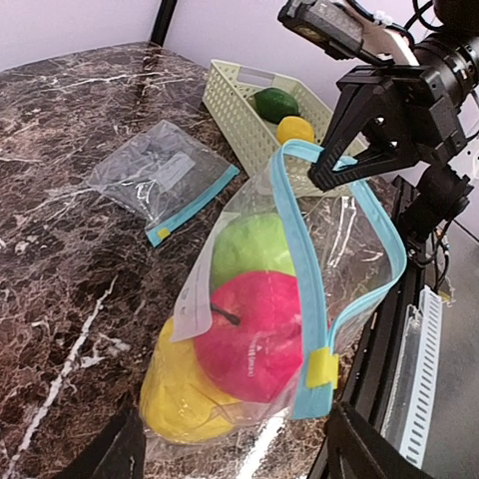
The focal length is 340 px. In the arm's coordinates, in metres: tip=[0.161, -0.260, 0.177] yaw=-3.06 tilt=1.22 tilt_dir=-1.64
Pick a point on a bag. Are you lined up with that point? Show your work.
Bag: at (163, 175)
Where the gripper would land if lowered vertically: (150, 468)
Error right in the picture ≈ -0.029 m (measured parallel to the ground, though from here the point appears right of the landing spot)
Error up in the picture ≈ 0.311 m
Picture right, in the arm's axes = (cos(yaw), sin(yaw)) = (cos(-3.06), sin(-3.06)) = (-0.997, -0.082)
Picture up, in the arm's axes = (-sin(yaw), cos(yaw)) = (0.082, -0.997)
Move = error right × picture right + error up × picture up = -0.029 × (-0.997, -0.082) + 0.311 × (0.082, -0.997) = (0.054, -0.308) m
Goal = tip + move = (0.161, -0.260) + (0.054, -0.308) = (0.215, -0.568) m
Distance to move = √(0.054² + (-0.308)²) = 0.313 m
Lined up (within 0.02 m)? 0.313 ≥ 0.02, so no
